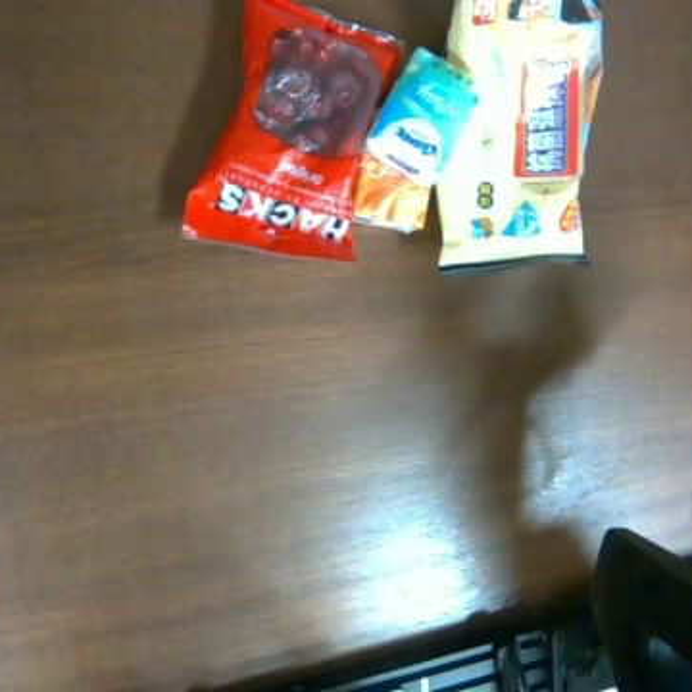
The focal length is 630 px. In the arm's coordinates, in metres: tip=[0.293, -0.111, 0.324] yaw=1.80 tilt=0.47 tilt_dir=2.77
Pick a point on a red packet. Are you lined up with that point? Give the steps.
Red packet: at (271, 198)
Spot straight below the gripper: (153, 361)
Offset right in the picture ≈ 0.073 m
Offset up in the picture ≈ 0.106 m
Picture right, in the arm's axes = (cos(yaw), sin(yaw)) = (cos(1.80), sin(1.80)) = (-0.227, 0.974)
Picture up, in the arm's axes = (-sin(yaw), cos(yaw)) = (-0.974, -0.227)
Move = offset right × picture right + offset up × picture up = 0.073 × (-0.227, 0.974) + 0.106 × (-0.974, -0.227) = (-0.120, 0.047) m
Target = tip + move = (0.293, -0.111) + (-0.120, 0.047) = (0.173, -0.064) m
Length of the move = √((-0.120)² + 0.047²) = 0.129 m
Lined up (within 0.02 m)? 0.129 ≥ 0.02, so no
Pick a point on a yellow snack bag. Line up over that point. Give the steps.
Yellow snack bag: at (523, 41)
Spot straight below the gripper: (153, 361)
Offset right in the picture ≈ 0.241 m
Offset up in the picture ≈ 0.217 m
Picture right, in the arm's axes = (cos(yaw), sin(yaw)) = (cos(1.80), sin(1.80)) = (-0.227, 0.974)
Picture up, in the arm's axes = (-sin(yaw), cos(yaw)) = (-0.974, -0.227)
Move = offset right × picture right + offset up × picture up = 0.241 × (-0.227, 0.974) + 0.217 × (-0.974, -0.227) = (-0.266, 0.185) m
Target = tip + move = (0.293, -0.111) + (-0.266, 0.185) = (0.027, 0.074) m
Length of the move = √((-0.266)² + 0.185²) = 0.324 m
Lined up before moving (within 0.02 m)? 0.324 ≥ 0.02, so no
